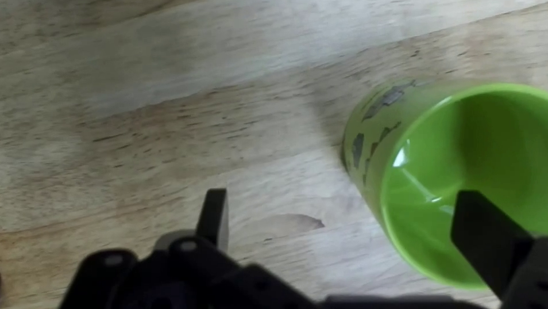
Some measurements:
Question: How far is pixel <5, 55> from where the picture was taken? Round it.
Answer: Roughly 25 centimeters

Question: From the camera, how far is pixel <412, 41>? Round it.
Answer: Roughly 25 centimeters

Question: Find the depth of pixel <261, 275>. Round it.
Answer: Roughly 10 centimeters

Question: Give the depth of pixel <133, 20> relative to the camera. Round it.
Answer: Roughly 24 centimeters

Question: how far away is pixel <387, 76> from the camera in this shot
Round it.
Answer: Roughly 25 centimeters

